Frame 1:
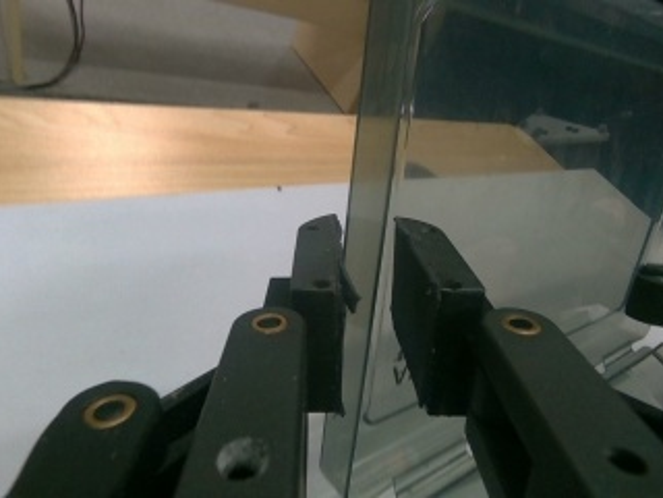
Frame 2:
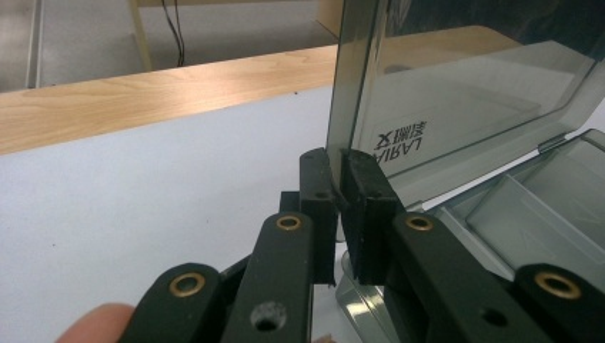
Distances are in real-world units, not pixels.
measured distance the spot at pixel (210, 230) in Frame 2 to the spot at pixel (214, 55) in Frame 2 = 65.2 in
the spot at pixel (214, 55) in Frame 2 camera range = 64.1 in
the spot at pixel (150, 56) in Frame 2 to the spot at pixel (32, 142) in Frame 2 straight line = 59.9 in
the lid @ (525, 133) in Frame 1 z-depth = 6.0 in
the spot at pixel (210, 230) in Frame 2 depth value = 6.1 in
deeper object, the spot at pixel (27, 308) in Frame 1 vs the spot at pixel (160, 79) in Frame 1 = the spot at pixel (160, 79) in Frame 1
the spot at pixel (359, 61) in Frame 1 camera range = 67.3 in
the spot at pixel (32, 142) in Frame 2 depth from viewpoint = 8.1 in
